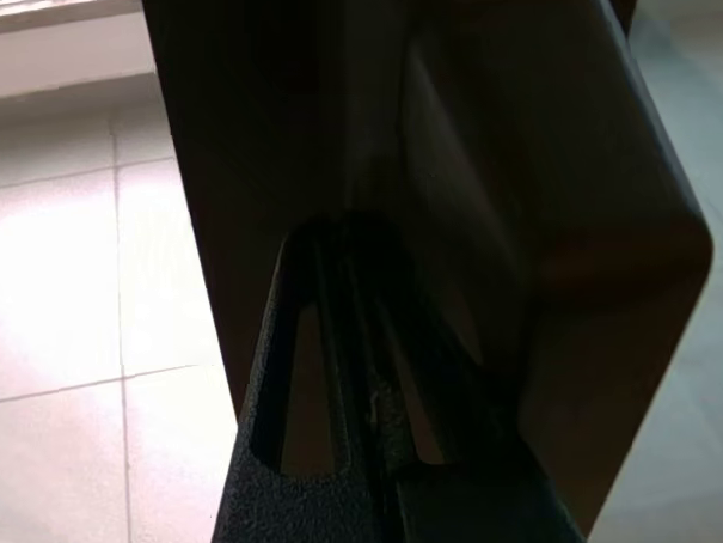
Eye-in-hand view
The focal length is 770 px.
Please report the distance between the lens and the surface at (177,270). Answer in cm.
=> 151.0 cm.
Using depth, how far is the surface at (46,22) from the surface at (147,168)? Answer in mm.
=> 404 mm.
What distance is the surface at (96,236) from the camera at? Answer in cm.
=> 156.9 cm.
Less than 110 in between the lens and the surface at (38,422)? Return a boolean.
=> True
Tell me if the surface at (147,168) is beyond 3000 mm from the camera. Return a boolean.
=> False
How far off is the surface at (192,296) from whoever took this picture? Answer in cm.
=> 146.6 cm.
